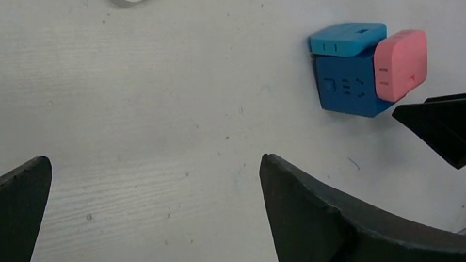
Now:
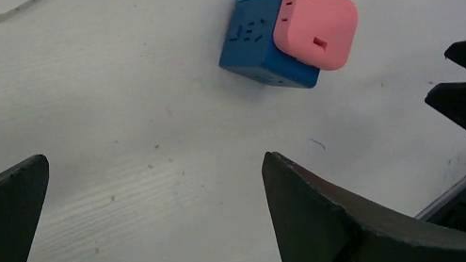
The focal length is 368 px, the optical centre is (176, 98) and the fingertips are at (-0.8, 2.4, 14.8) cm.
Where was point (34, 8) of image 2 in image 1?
[152, 2]
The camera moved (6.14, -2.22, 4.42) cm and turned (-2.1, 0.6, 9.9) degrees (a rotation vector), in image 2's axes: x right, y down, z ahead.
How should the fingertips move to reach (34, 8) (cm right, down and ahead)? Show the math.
Same point in image 1: (152, 2)
Lens distortion: small
With the camera's turn undone = (152, 2) rotated by (2.1, -0.6, -9.9) degrees = (130, -7)
Parallax in x = 130 - 34 = 96 px
Pixels from centre = 130 - 176 = -46 px
Depth = (focal length * move right - pixels from centre * move ahead) / parallax = (368 * 6.14 - (-46) * 4.42) / 96 = (2259.52 - (-203.32)) / 96 = 2462.84 / 96 = 25.7 cm
Right of the camera = (x - centre x) * depth / focal length = (34 - 176) * 25.7 / 368 = -9.9 cm
Down from the camera = (y - centre y) * depth / focal length = (8 - 98) * 25.7 / 368 = -6.3 cm
From the fingertips = (right, down, depth) - fingertips = (-9.9, -6.3, 25.7) - (-0.8, 2.4, 14.8) = (-9.1, -8.7, 10.9) cm
Between the fingers? no
